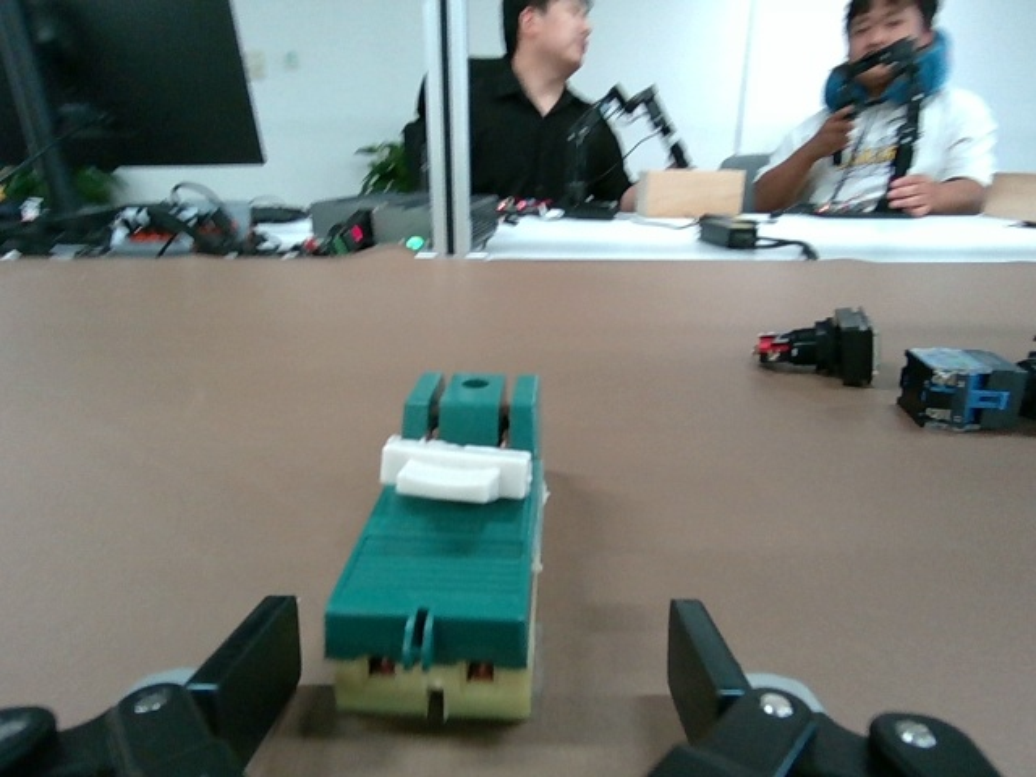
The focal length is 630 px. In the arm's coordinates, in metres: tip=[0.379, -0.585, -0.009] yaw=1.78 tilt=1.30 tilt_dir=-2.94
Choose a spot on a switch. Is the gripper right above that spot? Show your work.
Switch: pixel (442, 573)
Where the gripper would land: (483, 632)
Gap right in the picture ≈ -0.008 m
Gap up in the picture ≈ -0.015 m, after correcting for the viewing angle (in raw pixels, the point is above the landing spot)
Picture right, in the arm's axes = (cos(yaw), sin(yaw)) = (cos(1.78), sin(1.78)) = (-0.208, 0.978)
Picture up, in the arm's axes = (-sin(yaw), cos(yaw)) = (-0.978, -0.208)
Move = gap right × picture right + gap up × picture up = -0.008 × (-0.208, 0.978) + (-0.015) × (-0.978, -0.208) = (0.016, -0.005) m
Target = tip + move = (0.379, -0.585) + (0.016, -0.005) = (0.395, -0.590) m
Length of the move = √(0.016² + (-0.005)²) = 0.017 m
Lined up (within 0.02 m)? 0.017 < 0.02, so yes
